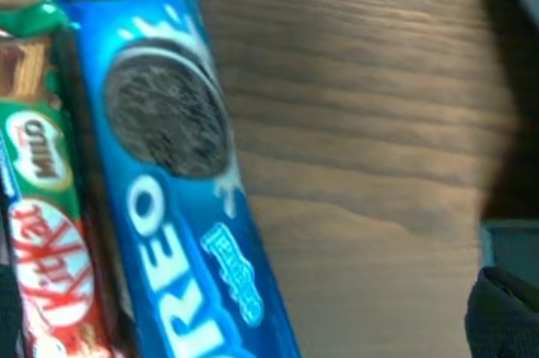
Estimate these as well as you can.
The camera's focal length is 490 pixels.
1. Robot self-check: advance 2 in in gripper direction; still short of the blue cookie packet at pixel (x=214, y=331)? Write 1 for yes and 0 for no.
0
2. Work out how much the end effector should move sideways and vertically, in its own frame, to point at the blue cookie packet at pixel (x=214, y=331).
left by 0.3 in; down by 1.8 in
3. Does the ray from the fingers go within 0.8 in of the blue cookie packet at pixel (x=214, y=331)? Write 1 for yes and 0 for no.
0
